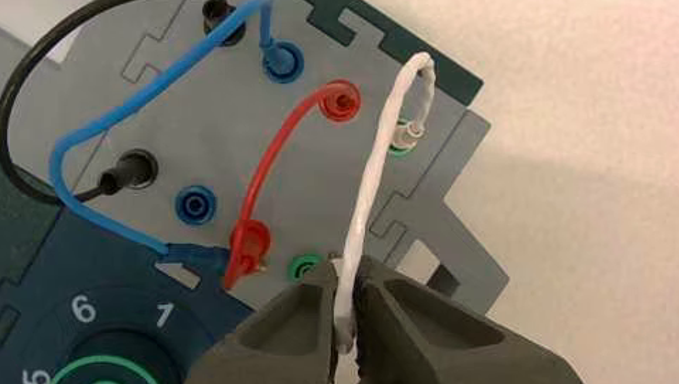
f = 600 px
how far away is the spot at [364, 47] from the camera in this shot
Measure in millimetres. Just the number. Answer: 201
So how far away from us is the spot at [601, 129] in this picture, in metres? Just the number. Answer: 0.300
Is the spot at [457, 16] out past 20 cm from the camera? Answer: yes
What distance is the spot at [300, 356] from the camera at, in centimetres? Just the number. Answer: 8.5
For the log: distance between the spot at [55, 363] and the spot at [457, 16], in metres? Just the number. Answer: 0.228
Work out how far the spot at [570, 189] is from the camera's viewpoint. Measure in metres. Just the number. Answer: 0.304
